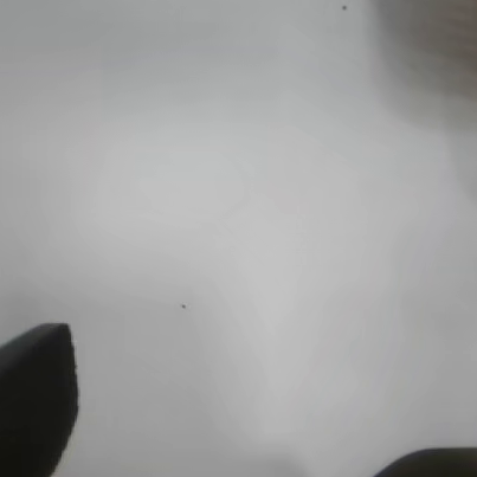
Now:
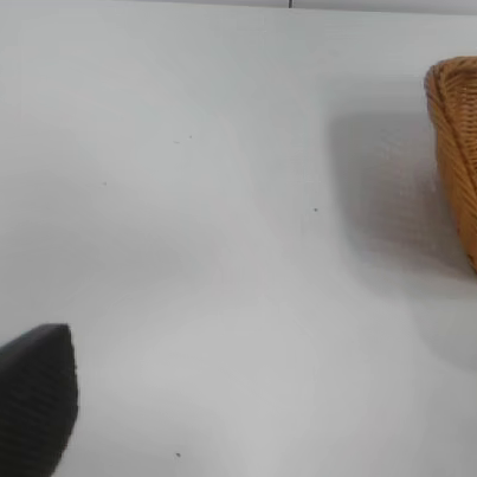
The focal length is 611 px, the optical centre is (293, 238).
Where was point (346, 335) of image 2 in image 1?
[374, 175]
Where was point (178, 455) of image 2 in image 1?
[182, 306]
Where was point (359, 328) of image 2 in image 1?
[389, 166]
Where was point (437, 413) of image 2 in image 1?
[470, 269]
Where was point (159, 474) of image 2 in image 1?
[165, 329]
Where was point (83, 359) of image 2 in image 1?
[72, 198]
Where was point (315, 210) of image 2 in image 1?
[344, 6]
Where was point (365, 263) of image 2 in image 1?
[402, 82]
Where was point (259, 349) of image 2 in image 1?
[274, 191]
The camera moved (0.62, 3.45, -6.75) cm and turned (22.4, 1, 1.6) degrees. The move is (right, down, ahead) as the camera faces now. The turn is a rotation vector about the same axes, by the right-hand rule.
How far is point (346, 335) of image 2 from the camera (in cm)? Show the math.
In image 1: (374, 175)
Lens distortion: small
Without the rotation = (374, 175) rotated by (-22.4, -1, -1.6) degrees = (367, 417)
Parallax in y = 417 - 335 = 82 px
Pixels from centre = 417 - 238 = 179 px
Depth = (focal length × move down - pixels from centre × move ahead) / parallax = (611 × 3.45 - 179 × (-6.75)) / 82 = (2107.95 - (-1208.25)) / 82 = 3316.2 / 82 = 40.4 cm
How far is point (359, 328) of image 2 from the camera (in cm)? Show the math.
In image 1: (389, 166)
Lens distortion: small
Without the rotation = (389, 166) rotated by (-22.4, -1, -1.6) degrees = (382, 407)
Parallax in y = 407 - 328 = 79 px
Pixels from centre = 407 - 238 = 169 px
Depth = (focal length × move down - pixels from centre × move ahead) / parallax = (611 × 3.45 - 169 × (-6.75)) / 79 = (2107.95 - (-1140.75)) / 79 = 3248.7 / 79 = 41.1 cm
